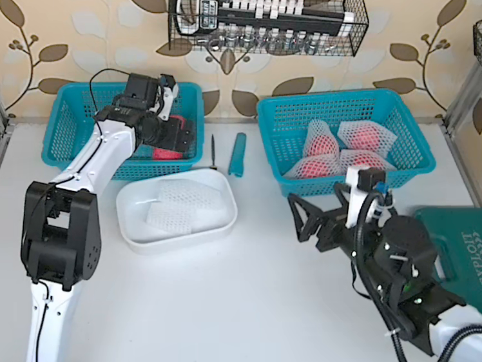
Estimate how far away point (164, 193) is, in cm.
99.6
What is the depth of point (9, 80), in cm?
117.1
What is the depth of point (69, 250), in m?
0.62
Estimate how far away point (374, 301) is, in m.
0.61
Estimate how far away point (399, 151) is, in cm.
111.5
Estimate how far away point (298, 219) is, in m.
0.75
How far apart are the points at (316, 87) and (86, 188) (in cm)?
74.5
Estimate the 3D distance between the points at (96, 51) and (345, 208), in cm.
68.0
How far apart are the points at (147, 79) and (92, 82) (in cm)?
12.8
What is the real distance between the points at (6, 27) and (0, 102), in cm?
24.6
